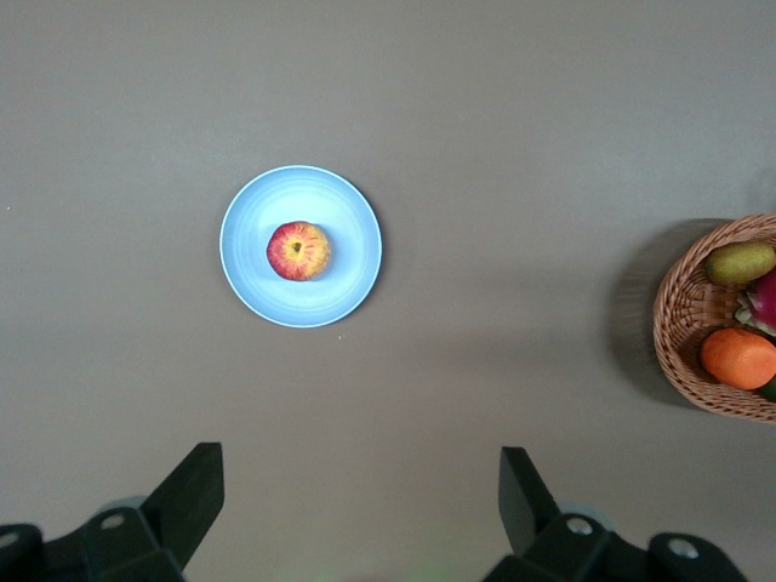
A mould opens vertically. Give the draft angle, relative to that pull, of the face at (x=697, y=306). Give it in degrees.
88

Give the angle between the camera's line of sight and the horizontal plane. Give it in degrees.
81

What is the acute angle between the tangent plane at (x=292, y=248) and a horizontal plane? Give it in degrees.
7

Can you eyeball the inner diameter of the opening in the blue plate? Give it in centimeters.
18.5

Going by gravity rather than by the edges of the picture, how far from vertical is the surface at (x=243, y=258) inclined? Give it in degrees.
69

